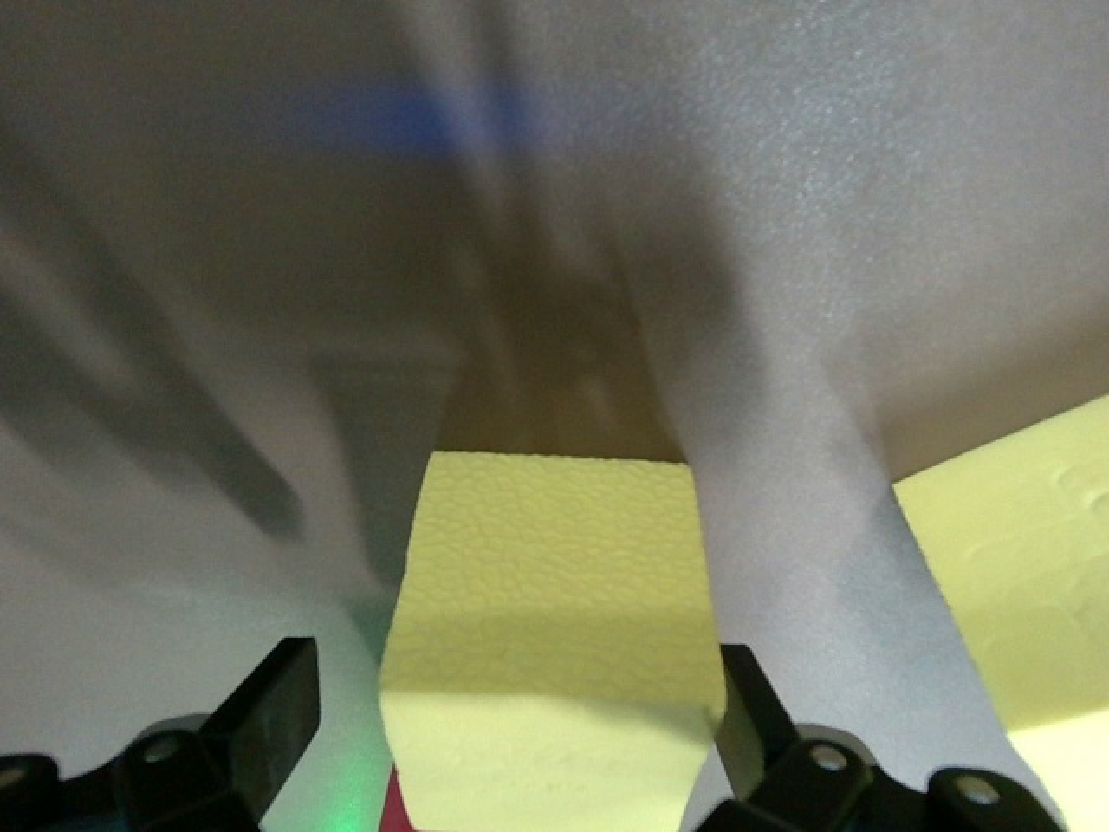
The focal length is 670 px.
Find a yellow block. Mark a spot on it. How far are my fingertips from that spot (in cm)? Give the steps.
Where the fingertips would meet: pixel (517, 677), depth ≈ 16.4 cm
Yellow block: pixel (551, 676), depth ≈ 11.1 cm
Forward = object depth - fingertip depth = 11.1 - 16.4 = -5.3 cm
Right of the fingertips ≈ 0.9 cm
Down from the fingertips ≈ -2.0 cm
Distance = √(forward² + right² + down²) = √((-5.3)² + 0.9² + (-2.0)²) = 5.7 cm
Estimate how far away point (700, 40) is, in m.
0.099
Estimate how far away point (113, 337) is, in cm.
13.7
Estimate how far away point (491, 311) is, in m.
0.130
